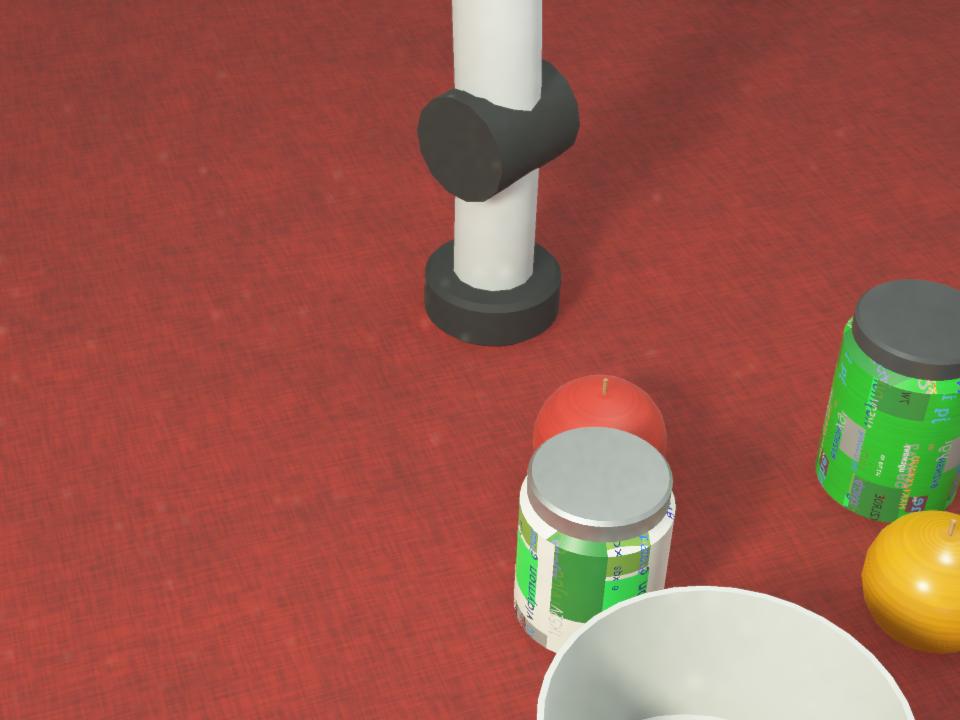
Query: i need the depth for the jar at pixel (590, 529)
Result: 0.792 meters
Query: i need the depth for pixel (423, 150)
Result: 1.006 meters
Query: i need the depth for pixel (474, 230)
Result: 1.028 meters
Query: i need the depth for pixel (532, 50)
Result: 0.956 meters
